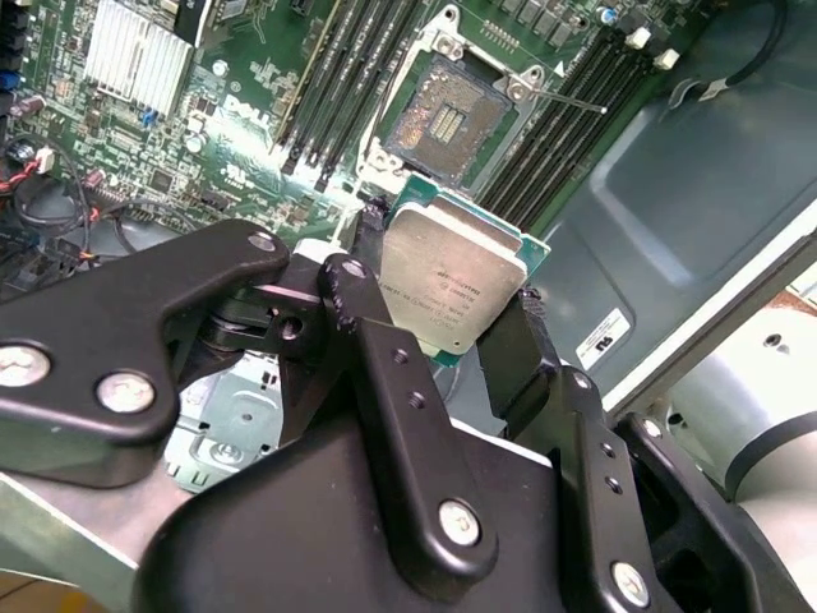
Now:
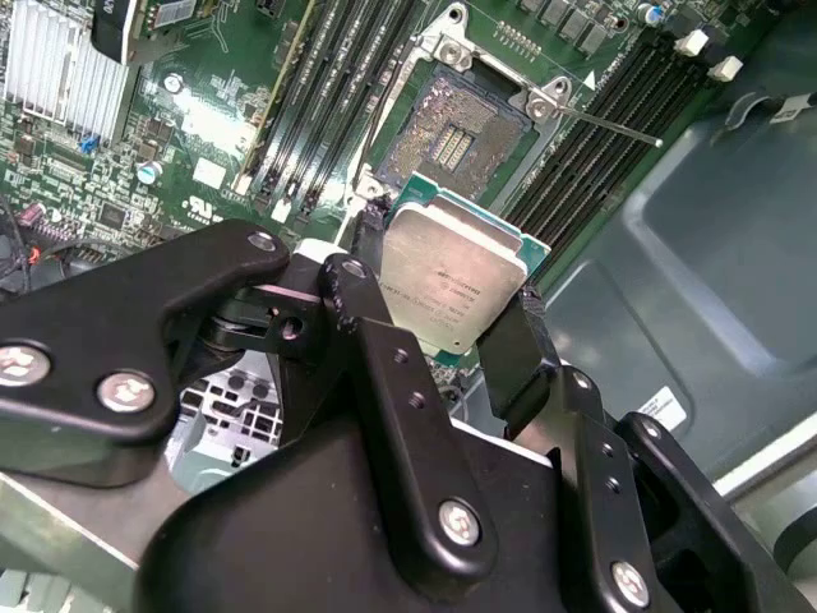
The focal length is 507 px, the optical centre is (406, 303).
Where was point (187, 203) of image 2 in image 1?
[224, 170]
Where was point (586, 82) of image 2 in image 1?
[556, 70]
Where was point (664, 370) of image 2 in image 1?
[617, 299]
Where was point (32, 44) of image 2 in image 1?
[110, 35]
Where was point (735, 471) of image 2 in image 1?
[657, 351]
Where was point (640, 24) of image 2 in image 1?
[598, 24]
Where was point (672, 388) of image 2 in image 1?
[621, 309]
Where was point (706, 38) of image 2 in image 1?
[649, 34]
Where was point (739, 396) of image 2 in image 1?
[666, 304]
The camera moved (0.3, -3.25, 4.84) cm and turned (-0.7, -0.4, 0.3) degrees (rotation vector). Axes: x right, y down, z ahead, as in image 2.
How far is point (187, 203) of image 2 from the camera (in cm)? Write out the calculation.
Same point in image 1: (224, 170)
Lens distortion: small
Without the rotation = (224, 170) rotated by (0.7, 0.4, -0.3) degrees = (227, 165)
Disparity in x = 227 − 187 = 40 px
Pixels from centre = 227 − 406 = -179 px
Depth = (focal length × move right − pixels from centre × move ahead) / disparity = (507 × 0.3 − (-179) × 4.84) / 40 = (152.1 − (-866.36)) / 40 = 1018.46 / 40 = 25.5 cm
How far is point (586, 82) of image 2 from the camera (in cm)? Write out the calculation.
Same point in image 1: (556, 70)
Lens distortion: small
Without the rotation = (556, 70) rotated by (0.7, 0.4, -0.3) degrees = (559, 61)
Disparity in x = 559 − 586 = -27 px
Pixels from centre = 559 − 406 = 153 px
Depth = (focal length × move right − pixels from centre × move ahead) / disparity = (507 × 0.3 − 153 × 4.84) / (-27) = (152.1 − 740.52) / (-27) = -588.42 / (-27) = 21.8 cm
